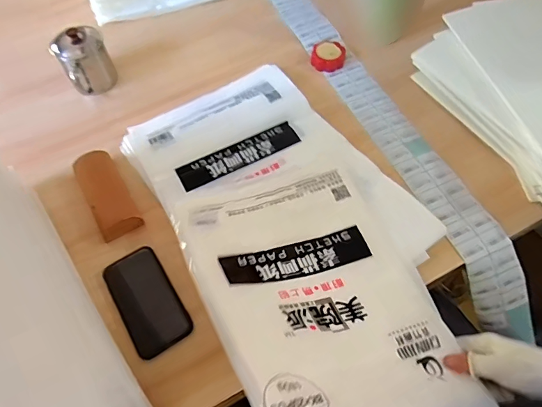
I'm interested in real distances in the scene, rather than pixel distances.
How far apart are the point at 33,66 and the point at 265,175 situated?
59.6 centimetres

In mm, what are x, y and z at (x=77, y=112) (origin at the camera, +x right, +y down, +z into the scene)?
(-370, -174, 791)

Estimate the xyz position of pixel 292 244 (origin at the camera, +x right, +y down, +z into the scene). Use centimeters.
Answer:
(2.9, 5.7, 56.9)

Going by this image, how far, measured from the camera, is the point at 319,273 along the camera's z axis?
21.38 inches

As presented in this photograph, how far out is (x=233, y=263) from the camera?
528mm

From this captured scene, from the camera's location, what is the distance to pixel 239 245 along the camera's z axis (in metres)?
0.550

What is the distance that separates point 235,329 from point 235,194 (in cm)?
24.2

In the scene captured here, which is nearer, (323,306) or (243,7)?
(323,306)

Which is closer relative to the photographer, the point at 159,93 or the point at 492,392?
the point at 492,392

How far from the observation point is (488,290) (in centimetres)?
59.7

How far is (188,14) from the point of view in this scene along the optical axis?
0.932 meters

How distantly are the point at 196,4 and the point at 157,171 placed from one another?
48.8 cm

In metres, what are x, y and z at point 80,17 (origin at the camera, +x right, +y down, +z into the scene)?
(-0.417, -0.407, 0.904)

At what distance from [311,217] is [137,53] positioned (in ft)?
1.812

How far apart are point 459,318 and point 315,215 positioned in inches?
11.56

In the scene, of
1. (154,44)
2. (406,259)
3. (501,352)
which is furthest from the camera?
(154,44)

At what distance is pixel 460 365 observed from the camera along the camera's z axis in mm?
472

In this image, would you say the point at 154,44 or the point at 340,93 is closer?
the point at 340,93

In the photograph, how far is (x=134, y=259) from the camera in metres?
0.595

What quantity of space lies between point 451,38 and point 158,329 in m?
0.653

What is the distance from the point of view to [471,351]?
0.476 meters

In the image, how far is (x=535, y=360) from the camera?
0.440m

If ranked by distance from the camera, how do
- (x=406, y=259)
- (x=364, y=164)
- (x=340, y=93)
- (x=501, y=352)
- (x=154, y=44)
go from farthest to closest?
(x=154, y=44), (x=340, y=93), (x=364, y=164), (x=406, y=259), (x=501, y=352)
